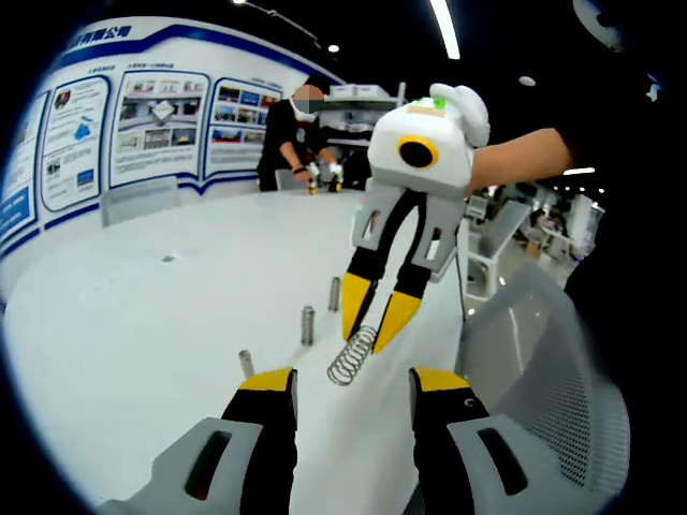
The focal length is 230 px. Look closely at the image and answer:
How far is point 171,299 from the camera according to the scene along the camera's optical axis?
0.975ft

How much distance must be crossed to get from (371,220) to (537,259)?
4.816 m

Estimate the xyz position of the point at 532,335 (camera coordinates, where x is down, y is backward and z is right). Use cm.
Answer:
(9.3, -21.2, 23.6)

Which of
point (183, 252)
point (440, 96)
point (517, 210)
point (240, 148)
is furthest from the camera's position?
point (240, 148)

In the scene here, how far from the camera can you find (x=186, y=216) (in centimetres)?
71.4

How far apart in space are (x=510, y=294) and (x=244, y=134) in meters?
2.682

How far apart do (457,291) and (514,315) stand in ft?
0.702

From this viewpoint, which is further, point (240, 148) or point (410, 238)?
point (240, 148)

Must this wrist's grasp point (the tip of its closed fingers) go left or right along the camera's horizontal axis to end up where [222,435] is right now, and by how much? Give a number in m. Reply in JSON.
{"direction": "left", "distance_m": 0.043}

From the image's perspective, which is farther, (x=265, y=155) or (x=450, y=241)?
(x=265, y=155)

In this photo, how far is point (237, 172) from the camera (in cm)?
217.6

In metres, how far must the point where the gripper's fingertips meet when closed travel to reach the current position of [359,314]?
0.047

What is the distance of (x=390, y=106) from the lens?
216.6 cm

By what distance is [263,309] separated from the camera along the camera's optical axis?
0.333 metres

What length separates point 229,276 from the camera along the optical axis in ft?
1.317

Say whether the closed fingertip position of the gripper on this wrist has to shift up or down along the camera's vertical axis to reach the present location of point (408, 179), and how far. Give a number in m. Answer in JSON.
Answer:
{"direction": "up", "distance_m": 0.120}

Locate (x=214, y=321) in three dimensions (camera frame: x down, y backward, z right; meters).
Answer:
(0.085, -0.284, -0.199)

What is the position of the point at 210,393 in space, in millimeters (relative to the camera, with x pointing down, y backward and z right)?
(141, -184, -150)

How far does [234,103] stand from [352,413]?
267.7 cm

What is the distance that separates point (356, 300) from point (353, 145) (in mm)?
2613

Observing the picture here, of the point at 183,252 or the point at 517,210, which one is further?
the point at 517,210

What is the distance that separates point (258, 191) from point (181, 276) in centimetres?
247.0

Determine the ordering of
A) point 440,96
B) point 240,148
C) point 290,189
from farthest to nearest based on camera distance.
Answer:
point 240,148 → point 290,189 → point 440,96

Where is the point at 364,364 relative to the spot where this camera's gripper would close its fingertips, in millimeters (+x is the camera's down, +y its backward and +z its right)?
(69, -152, 15)

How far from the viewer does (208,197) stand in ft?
6.505

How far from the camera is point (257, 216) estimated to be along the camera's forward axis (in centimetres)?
80.3

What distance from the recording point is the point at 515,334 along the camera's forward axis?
0.244 m
